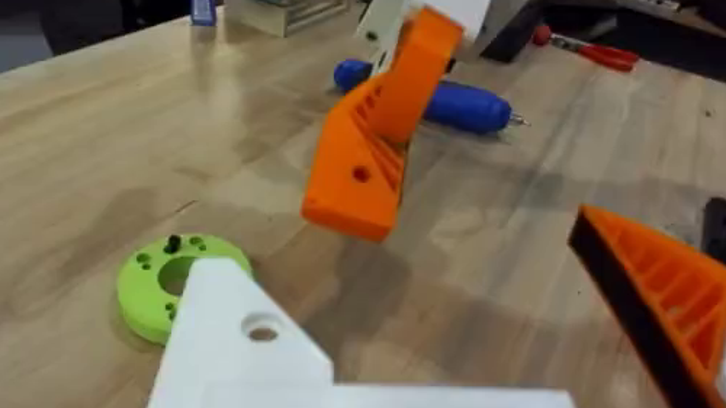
foreground pick, the disc at (x=166, y=282) vs the surface at (x=44, y=137): The disc at (x=166, y=282)
estimated depth of the surface at (x=118, y=304): 34.6 centimetres
depth order the surface at (x=188, y=188) vs the surface at (x=704, y=58) - farther: The surface at (x=704, y=58)
Euclidean the surface at (x=44, y=137)–the disc at (x=166, y=282): 23.8 centimetres
sensor-to-surface at (x=440, y=241) distance: 44.9 centimetres
